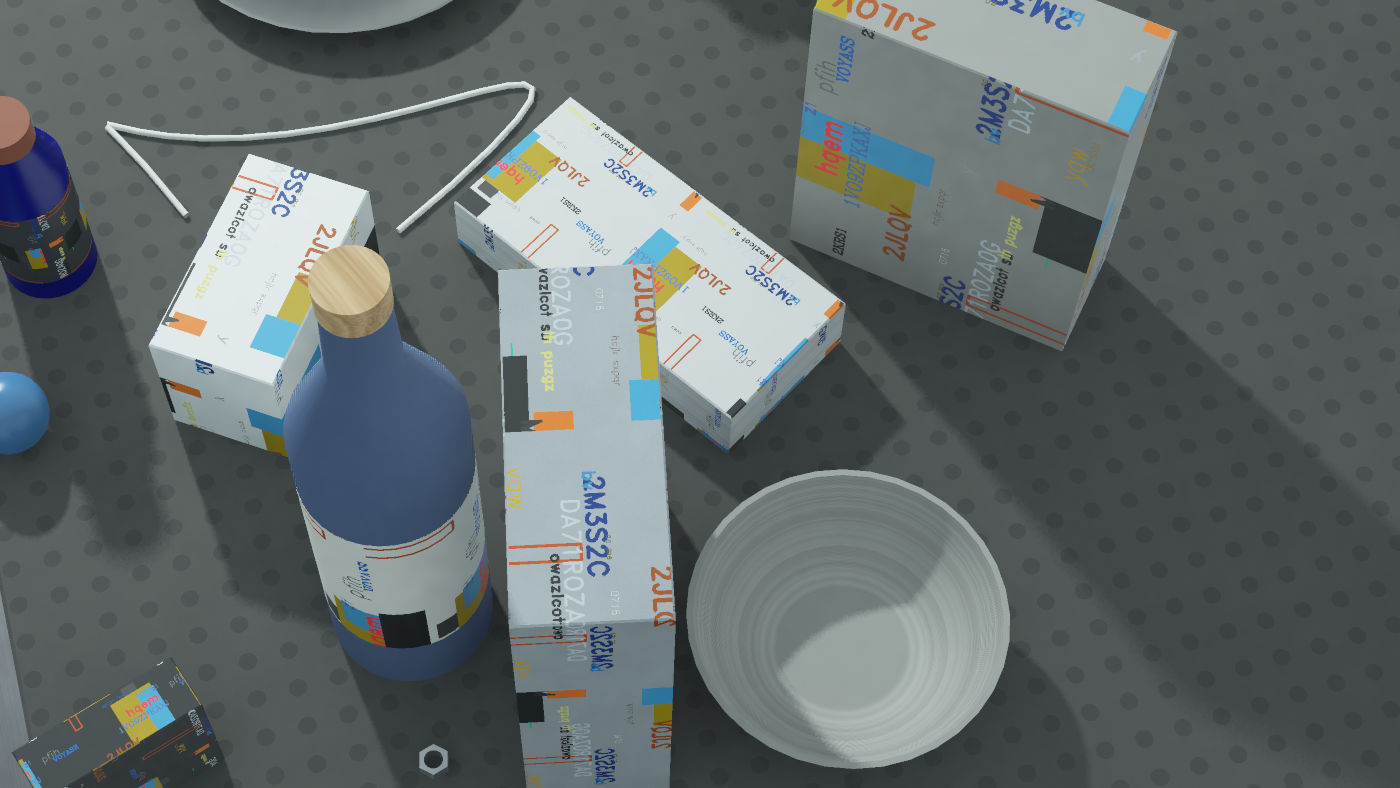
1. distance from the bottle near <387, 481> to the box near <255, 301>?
About 212 mm
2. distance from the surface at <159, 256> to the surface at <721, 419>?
About 305 mm
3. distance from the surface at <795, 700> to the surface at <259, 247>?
About 331 mm
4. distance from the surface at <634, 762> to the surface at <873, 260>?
About 303 mm
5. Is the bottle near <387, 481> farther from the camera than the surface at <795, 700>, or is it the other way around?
The surface at <795, 700>
